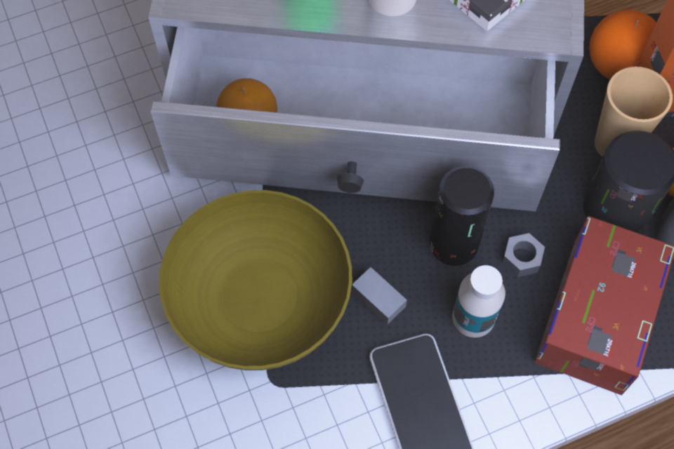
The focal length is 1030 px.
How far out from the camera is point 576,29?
1.036m

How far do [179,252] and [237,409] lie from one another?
0.563 ft

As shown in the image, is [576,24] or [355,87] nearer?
[576,24]

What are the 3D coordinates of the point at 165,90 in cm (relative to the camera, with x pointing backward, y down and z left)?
(-105.5, -13.7, 17.5)

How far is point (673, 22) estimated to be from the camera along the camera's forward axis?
40.53 inches

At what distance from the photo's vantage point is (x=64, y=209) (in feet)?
3.736

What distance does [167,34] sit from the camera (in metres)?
1.082

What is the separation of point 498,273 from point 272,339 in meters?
0.245

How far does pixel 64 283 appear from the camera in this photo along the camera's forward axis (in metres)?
1.102

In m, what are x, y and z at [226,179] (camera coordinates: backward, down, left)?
(-1.131, -0.050, 0.121)

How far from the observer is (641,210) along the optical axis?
1.057 metres

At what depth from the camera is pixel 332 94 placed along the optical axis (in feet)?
3.876

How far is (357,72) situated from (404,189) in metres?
0.170

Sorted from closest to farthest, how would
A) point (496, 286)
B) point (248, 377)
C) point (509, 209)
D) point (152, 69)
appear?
point (496, 286), point (248, 377), point (509, 209), point (152, 69)

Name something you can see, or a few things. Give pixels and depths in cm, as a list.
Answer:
- nut (527, 245): 110.5 cm
- bottle (479, 302): 99.9 cm

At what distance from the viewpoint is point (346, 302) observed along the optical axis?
1026mm

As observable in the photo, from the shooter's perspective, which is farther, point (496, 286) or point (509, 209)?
point (509, 209)

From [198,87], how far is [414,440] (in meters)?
0.470
